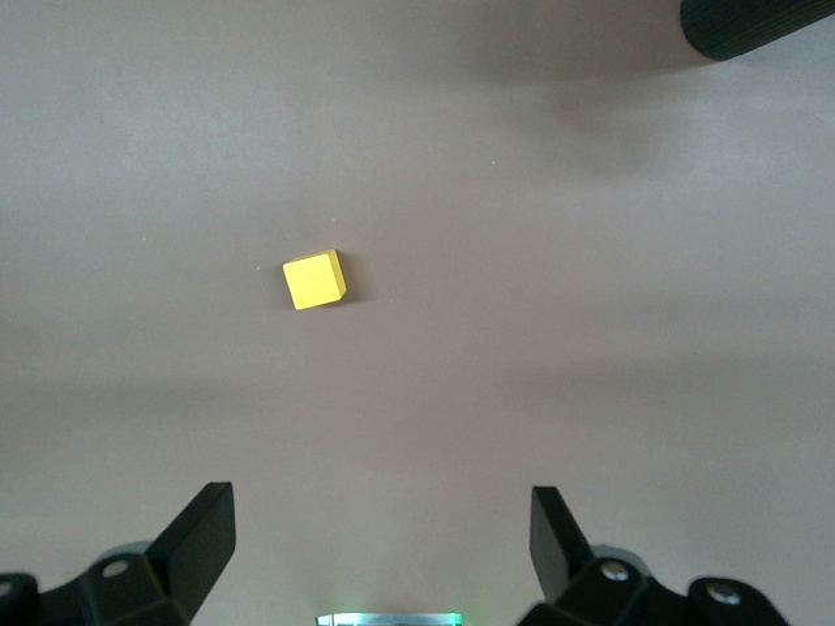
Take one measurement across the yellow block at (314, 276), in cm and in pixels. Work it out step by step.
True span ~ 5.2 cm
Edges: (308, 255), (322, 304)
Span in the image = sqrt((322 - 308)**2 + (304 - 255)**2) = 51 px
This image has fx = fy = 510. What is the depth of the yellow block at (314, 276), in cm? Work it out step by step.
Distance = focal length * true span / span in the image = 510 * 5.2 / 51 = 52.0 cm
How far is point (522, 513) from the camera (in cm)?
63.3
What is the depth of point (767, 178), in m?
0.53
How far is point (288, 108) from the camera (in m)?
0.53
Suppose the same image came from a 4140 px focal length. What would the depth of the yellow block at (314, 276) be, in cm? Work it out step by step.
Distance = focal length * true span / span in the image = 4140 * 5.2 / 51 = 422.1 cm
